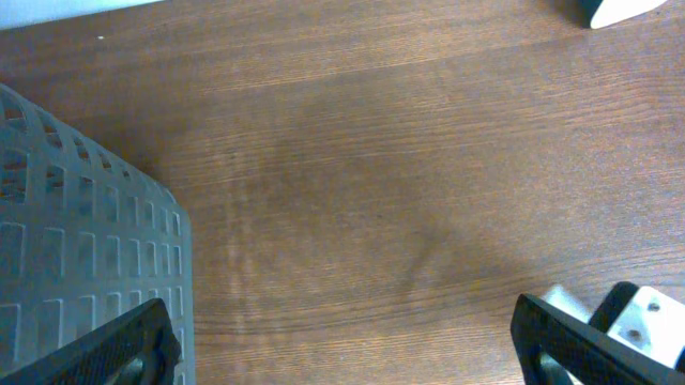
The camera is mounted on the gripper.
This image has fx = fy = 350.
Laterally, the grey perforated basket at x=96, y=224 lies away from the gripper tips by 155 millimetres to the left.
Along the tool axis, the grey perforated basket sits beyond the tool tip by 115 millimetres.
